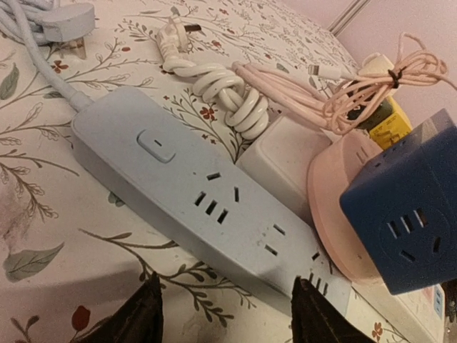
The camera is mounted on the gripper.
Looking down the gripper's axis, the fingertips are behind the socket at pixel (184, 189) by 0.026 m.
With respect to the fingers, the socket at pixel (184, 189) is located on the left.
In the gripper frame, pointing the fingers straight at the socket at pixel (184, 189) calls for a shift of 0.018 m to the left and 0.035 m up.
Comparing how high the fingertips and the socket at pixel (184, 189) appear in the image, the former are lower.
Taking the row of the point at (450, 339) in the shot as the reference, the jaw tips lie above it.
